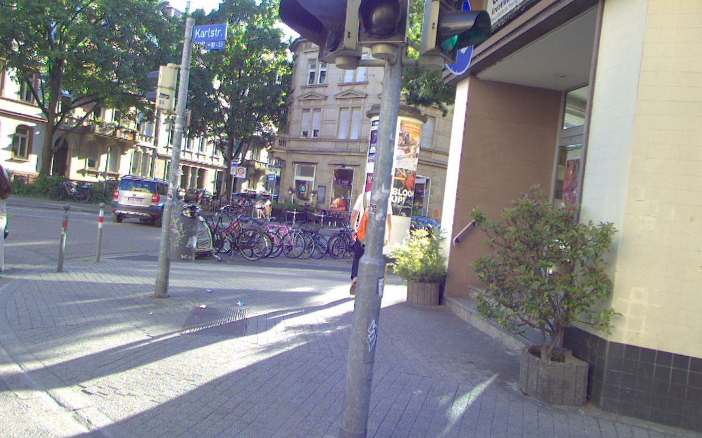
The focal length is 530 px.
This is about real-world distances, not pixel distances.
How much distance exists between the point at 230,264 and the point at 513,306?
25.1ft

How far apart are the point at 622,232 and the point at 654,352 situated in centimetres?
87

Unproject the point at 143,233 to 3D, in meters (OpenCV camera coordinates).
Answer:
(-6.49, 0.43, 16.06)

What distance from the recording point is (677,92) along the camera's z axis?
3.94 m

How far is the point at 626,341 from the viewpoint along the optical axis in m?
4.01

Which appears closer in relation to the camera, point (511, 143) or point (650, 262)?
point (650, 262)

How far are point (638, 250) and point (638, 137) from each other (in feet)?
2.63

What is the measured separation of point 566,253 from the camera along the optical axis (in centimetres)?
440

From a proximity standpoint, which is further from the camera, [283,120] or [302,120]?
[283,120]

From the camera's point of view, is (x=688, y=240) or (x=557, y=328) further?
(x=557, y=328)

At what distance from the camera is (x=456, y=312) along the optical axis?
7.05 meters

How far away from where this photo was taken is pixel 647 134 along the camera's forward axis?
4.00m

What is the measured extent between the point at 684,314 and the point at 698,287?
210 mm

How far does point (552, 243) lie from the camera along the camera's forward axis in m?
4.15

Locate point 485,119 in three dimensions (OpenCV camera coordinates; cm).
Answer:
(185, -133, 740)

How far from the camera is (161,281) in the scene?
320 inches

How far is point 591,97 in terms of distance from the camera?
452 cm

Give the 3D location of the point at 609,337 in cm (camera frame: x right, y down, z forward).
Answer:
(193, 86, 407)

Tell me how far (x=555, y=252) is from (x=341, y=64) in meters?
2.22

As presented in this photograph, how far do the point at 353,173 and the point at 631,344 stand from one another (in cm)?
3029

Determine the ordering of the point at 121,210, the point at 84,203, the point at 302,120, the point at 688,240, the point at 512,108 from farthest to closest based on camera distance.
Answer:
the point at 302,120
the point at 84,203
the point at 121,210
the point at 512,108
the point at 688,240

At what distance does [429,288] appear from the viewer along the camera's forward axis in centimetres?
747

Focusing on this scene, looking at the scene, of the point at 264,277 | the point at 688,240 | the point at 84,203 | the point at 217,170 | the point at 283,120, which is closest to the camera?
the point at 688,240
